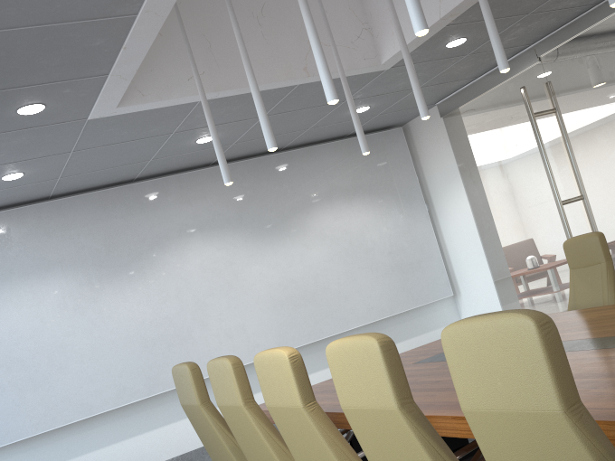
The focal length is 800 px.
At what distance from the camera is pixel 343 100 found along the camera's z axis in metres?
8.85

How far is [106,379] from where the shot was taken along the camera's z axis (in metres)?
9.07

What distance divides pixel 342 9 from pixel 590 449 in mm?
6354

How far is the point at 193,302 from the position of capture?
9639mm

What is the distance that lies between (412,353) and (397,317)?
467 cm

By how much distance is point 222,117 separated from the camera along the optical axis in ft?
26.2

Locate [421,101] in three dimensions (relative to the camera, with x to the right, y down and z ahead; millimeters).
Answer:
(885, -995, 6211)

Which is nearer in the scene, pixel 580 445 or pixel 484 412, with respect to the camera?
pixel 580 445

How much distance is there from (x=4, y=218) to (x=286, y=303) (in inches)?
136

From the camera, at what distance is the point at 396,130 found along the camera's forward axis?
37.0 ft

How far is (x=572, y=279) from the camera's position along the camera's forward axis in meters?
6.63

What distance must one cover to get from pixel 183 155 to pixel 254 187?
1.31 m

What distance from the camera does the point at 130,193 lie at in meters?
9.59

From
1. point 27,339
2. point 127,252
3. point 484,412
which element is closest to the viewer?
point 484,412

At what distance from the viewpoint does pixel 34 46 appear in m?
4.93

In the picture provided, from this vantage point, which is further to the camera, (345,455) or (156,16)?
(156,16)

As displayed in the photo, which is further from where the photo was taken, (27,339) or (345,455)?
(27,339)

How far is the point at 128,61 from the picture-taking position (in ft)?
18.4

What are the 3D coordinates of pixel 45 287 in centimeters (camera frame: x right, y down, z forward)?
(-292, 64, 900)

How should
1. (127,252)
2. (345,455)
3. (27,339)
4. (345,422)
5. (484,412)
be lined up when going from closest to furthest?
(484,412)
(345,455)
(345,422)
(27,339)
(127,252)

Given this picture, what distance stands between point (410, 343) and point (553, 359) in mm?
9140

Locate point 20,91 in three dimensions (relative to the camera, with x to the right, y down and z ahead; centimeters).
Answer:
(-198, -96, 563)

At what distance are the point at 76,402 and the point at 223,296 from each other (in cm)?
210
